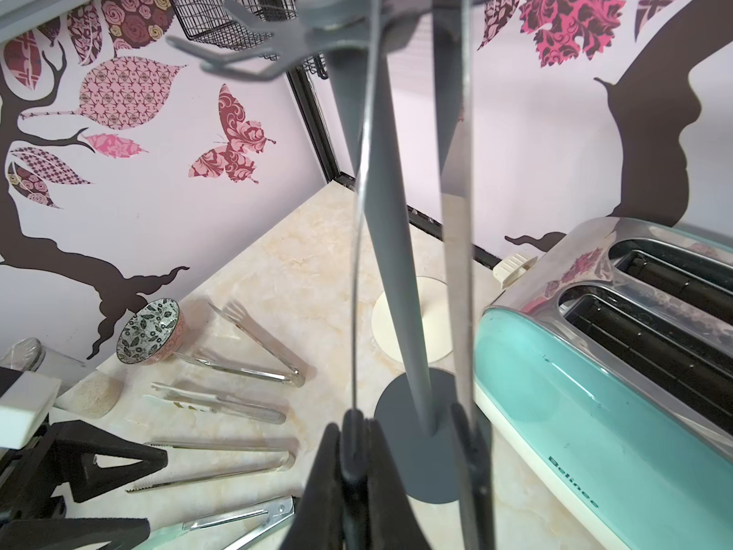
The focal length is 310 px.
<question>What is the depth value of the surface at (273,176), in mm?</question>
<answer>The camera is 699 millimeters from the surface at (273,176).</answer>
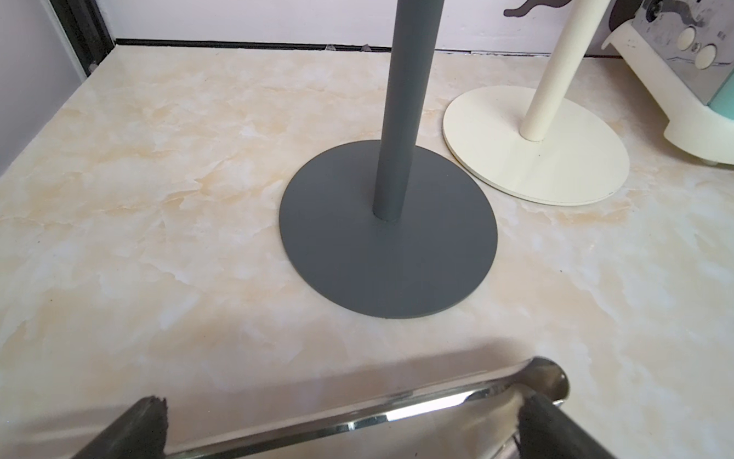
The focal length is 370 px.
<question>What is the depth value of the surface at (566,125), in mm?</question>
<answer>The camera is 311 millimeters from the surface at (566,125).</answer>
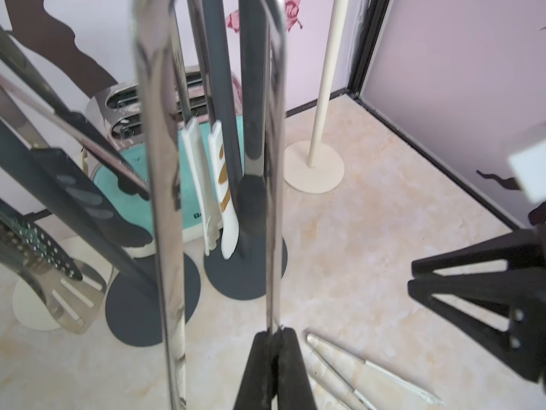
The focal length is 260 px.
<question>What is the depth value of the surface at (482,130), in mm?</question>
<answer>The camera is 535 millimeters from the surface at (482,130).</answer>
